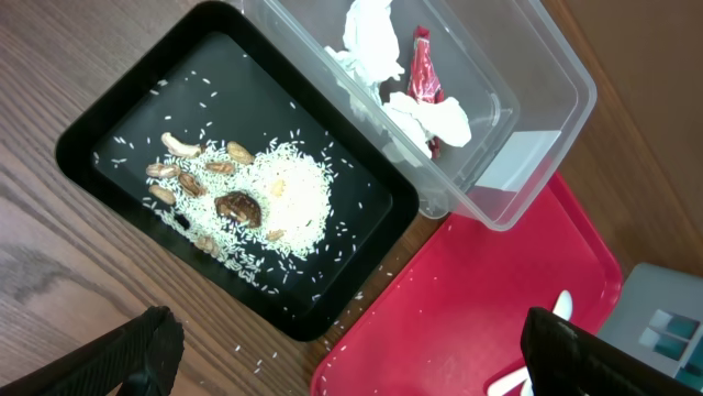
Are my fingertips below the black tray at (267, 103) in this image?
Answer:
yes
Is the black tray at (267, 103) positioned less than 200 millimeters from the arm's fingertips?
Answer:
no
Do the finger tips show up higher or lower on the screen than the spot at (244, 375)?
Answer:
higher
